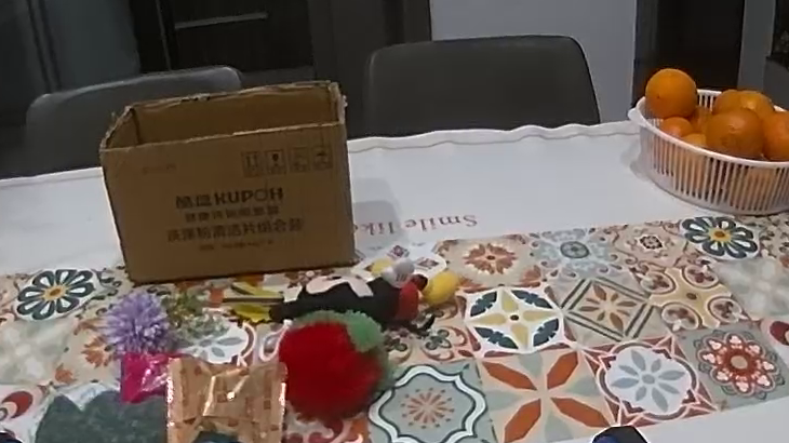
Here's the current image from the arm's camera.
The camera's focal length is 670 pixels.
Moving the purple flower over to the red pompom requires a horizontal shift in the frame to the right.
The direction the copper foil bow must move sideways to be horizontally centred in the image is right.
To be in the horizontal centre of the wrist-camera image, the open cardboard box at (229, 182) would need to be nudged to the right.
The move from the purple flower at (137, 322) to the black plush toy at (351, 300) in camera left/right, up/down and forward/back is 0.177 m right, 0.020 m up and 0.010 m back.
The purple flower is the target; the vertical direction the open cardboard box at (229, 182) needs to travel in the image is down.
